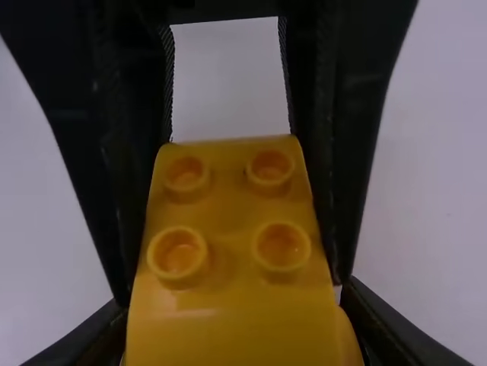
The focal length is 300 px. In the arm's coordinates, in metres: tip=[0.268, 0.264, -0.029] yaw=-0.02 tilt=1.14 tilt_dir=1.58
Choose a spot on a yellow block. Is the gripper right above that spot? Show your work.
Yellow block: at (233, 286)
Going straight down, the gripper lands at: (246, 296)
Offset right in the image ≈ 0.000 m
Offset up in the image ≈ -0.013 m (measured parallel to the ground, though from here the point appears above the landing spot)
Image right, in the arm's axes = (cos(yaw), sin(yaw)) = (cos(-0.02), sin(-0.02)) = (1.000, -0.020)
Image up, in the arm's axes = (-sin(yaw), cos(yaw)) = (0.020, 1.000)
Move = offset right · image right + offset up · image up = 0.000 · (1.000, -0.020) + (-0.013) · (0.020, 1.000) = (0.000, -0.013) m
Target = tip + move = (0.268, 0.264) + (0.000, -0.013) = (0.268, 0.251) m
Distance to move = √(0.000² + (-0.013)²) = 0.013 m
Lined up (within 0.02 m)? 0.013 < 0.02, so yes
